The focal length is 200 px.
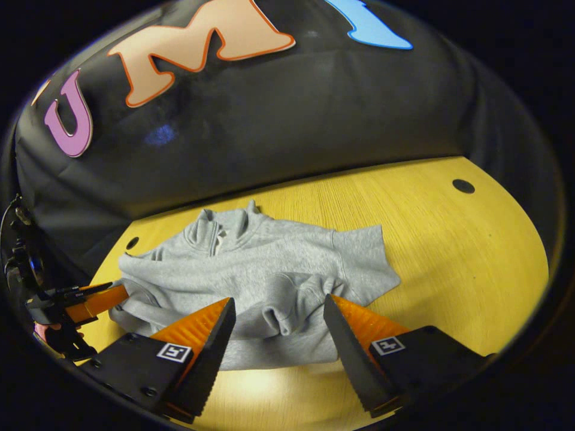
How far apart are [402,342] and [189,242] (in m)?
0.383

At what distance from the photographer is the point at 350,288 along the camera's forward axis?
19.2cm

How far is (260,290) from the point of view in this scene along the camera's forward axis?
0.209 m

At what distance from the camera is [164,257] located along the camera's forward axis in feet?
1.105

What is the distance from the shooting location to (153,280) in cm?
23.6

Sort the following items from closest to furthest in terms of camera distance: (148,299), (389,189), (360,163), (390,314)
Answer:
1. (390,314)
2. (148,299)
3. (389,189)
4. (360,163)

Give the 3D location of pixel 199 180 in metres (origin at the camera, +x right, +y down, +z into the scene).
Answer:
(-0.211, -0.098, 0.427)

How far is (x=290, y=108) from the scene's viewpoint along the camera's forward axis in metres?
0.324

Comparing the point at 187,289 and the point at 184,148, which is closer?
the point at 187,289

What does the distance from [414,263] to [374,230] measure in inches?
4.05

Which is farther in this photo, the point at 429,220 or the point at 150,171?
the point at 150,171

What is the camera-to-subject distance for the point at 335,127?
35.2 cm

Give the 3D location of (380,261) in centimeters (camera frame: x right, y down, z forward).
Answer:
(10.7, 5.8, 19.7)

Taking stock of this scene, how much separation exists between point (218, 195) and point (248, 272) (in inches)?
12.27

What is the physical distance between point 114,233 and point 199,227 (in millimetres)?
492

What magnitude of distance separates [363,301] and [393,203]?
233 mm

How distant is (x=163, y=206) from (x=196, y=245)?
25.3 cm

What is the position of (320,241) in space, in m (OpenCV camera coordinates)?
(0.041, 0.037, 0.237)

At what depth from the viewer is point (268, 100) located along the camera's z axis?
1.020ft

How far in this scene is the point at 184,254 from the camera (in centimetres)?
33.4

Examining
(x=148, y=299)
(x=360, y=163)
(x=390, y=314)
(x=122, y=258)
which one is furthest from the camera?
(x=360, y=163)

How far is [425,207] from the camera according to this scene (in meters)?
0.299
